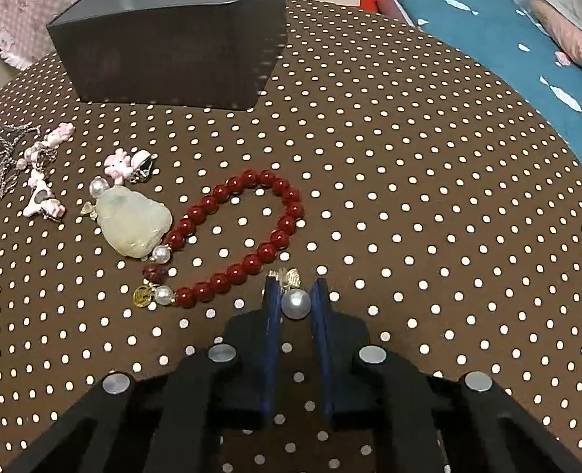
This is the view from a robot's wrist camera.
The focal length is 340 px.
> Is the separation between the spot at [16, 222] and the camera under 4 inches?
nope
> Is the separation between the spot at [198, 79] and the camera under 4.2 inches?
nope
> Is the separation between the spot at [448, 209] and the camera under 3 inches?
nope
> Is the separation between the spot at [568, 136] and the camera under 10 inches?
nope
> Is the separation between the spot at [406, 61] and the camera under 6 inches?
nope
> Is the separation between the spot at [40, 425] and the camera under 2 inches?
nope
